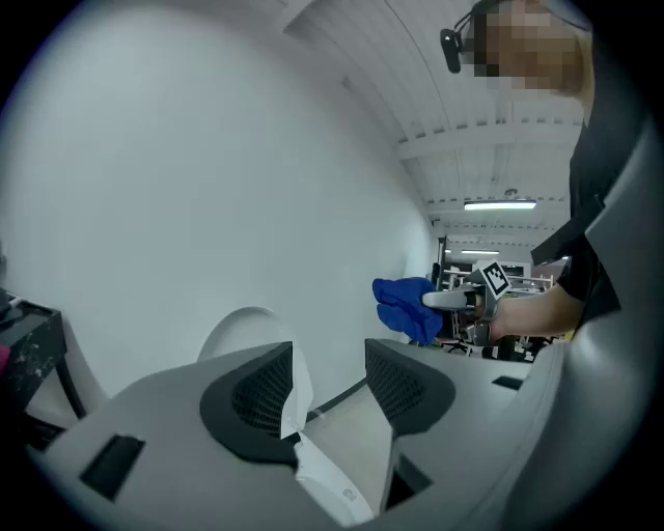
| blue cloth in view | 1. |
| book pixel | No book in view. |
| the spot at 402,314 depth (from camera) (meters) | 0.247 |
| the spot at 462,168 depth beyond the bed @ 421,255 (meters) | Bed not visible. |
